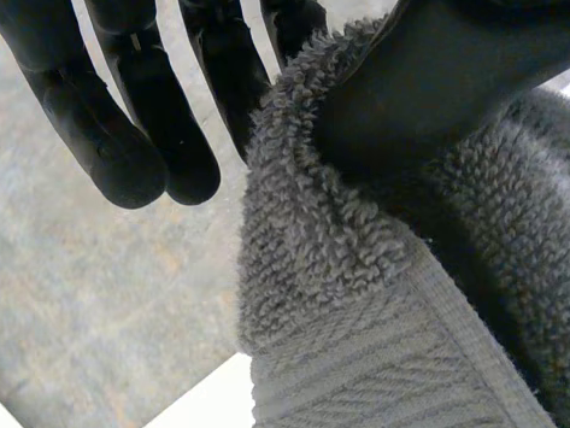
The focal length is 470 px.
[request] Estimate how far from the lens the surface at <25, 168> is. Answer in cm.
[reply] 54.1 centimeters
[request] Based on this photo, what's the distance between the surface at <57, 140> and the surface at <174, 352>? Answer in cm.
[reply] 29.6 centimeters
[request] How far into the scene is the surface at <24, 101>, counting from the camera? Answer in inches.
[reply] 21.1 inches
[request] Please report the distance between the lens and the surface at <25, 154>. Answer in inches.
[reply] 21.3 inches
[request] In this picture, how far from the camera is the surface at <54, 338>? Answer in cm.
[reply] 56.0 centimeters
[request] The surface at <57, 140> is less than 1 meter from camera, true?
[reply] Yes
